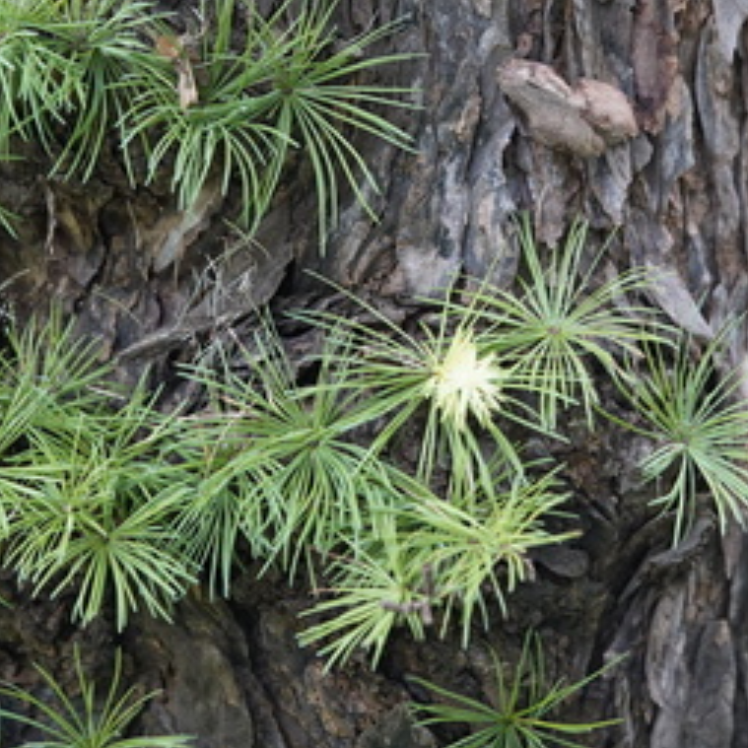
**Question:** How long is the knot on bark at pixel <566, 107> from one end to the other?
**Answer:** around 4.1 cm

**Question:** Please report the distance between the lens and the knot on bark at pixel <566, 107>.
**Answer:** around 64.4 cm

